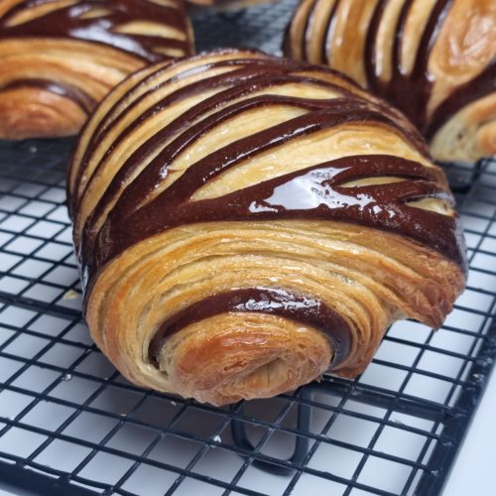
### Estimate depth: the chocolate striped pastry at pixel (256, 225). Tell me briefly.
Estimated at 350 millimeters.

### I'm about to grab the chocolate striped pastry at pixel (256, 225). How wide is it? Tell me briefly.
About 100 millimeters.

